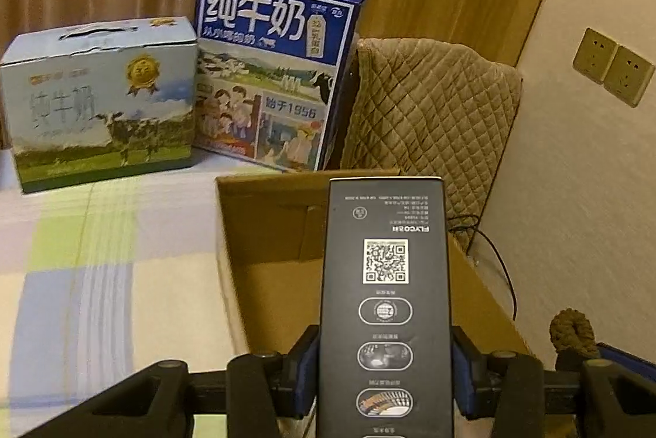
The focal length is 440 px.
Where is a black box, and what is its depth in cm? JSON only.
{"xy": [386, 379], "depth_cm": 12.8}
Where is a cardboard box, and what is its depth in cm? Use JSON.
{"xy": [96, 99], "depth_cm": 46.0}
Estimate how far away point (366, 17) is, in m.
0.688
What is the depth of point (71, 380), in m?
0.328
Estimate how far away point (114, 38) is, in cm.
44.9
